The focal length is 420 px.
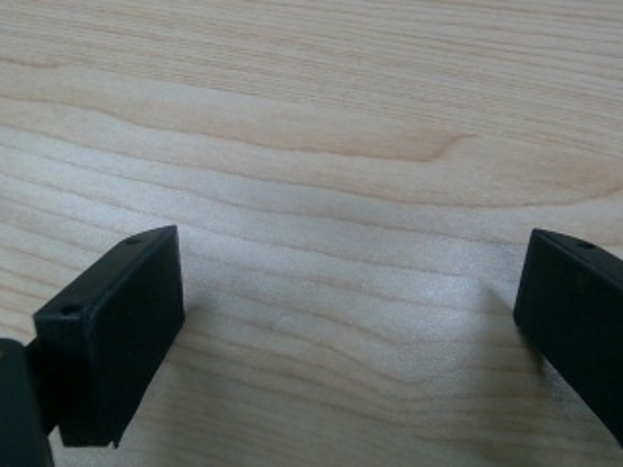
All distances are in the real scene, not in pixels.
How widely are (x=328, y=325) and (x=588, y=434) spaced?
7.8cm

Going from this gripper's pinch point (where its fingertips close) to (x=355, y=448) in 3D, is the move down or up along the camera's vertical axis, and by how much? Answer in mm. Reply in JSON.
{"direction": "down", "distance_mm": 54}

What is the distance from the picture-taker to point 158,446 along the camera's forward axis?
12.0cm

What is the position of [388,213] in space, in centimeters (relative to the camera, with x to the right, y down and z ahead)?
(2.5, -0.7, 13.8)

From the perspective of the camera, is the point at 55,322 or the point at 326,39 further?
the point at 326,39

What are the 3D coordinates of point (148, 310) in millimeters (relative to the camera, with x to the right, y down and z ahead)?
(-32, 15, 82)

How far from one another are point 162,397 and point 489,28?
6.86 inches

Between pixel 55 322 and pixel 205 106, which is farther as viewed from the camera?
pixel 205 106

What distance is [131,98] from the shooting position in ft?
0.509

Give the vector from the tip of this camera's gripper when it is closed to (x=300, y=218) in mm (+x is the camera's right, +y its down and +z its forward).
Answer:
(-11, -11, 26)

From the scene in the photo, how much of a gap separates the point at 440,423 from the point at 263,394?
5.1 cm

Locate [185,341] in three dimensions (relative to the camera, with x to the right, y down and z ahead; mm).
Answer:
(-38, 33, 128)

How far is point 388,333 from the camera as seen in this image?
127 millimetres

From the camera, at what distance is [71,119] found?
0.153m

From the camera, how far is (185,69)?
0.159 metres

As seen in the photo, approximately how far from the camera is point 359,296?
0.131m

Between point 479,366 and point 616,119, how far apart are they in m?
0.100

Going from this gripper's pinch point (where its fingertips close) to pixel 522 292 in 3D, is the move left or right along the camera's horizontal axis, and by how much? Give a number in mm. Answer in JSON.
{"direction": "right", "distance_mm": 41}

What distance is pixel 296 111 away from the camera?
15.1 cm

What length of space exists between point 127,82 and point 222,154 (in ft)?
0.162

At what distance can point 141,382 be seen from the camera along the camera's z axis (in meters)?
0.079

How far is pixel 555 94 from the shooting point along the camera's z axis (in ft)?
0.497

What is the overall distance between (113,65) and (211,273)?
0.304ft

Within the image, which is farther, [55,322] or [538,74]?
[538,74]

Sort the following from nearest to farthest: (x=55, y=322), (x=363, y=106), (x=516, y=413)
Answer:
(x=55, y=322)
(x=516, y=413)
(x=363, y=106)

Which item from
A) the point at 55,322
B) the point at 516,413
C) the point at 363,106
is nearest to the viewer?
the point at 55,322

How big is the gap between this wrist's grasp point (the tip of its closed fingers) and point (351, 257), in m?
0.022
